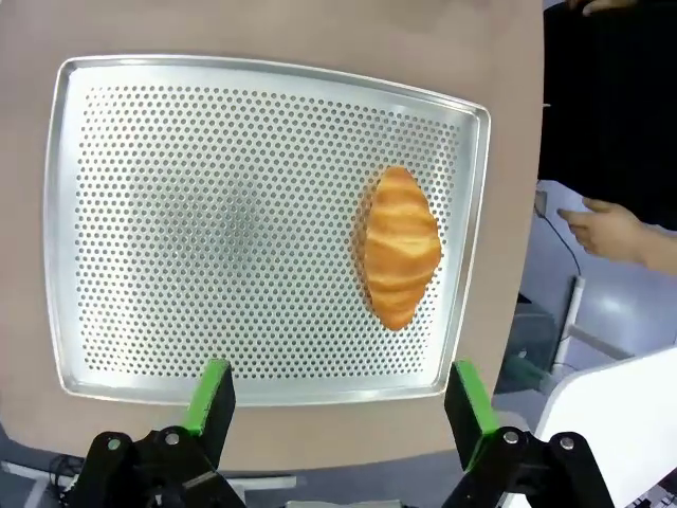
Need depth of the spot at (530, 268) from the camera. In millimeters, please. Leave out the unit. 1516
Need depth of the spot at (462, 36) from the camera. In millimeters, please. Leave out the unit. 330
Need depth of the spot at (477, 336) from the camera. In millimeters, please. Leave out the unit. 409
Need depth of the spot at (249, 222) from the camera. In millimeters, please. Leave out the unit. 317
